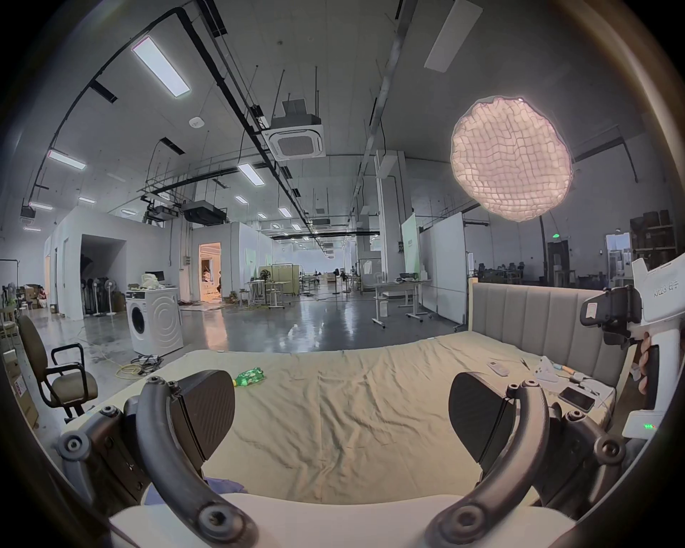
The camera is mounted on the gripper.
Q1. The spot at pixel (395, 310) — depth, in feet? A rough figure will do.
A1. 15 ft

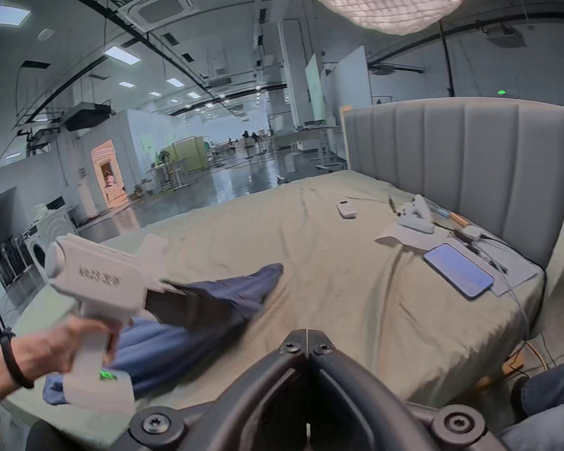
Q2. The spot at pixel (222, 75) — depth, in feet? A rough figure will do.
A2. 21 ft

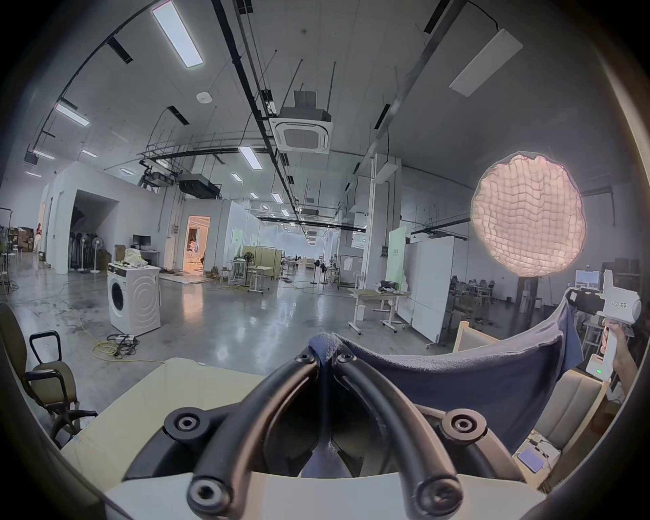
Q3. The spot at pixel (387, 321) — depth, in feet? A rough figure will do.
A3. 13 ft

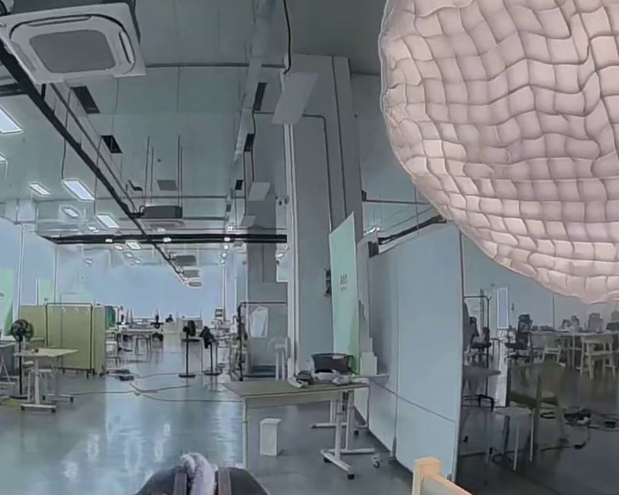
Q4. The spot at pixel (214, 391) — depth, in feet? A rough figure will do.
A4. 21 ft

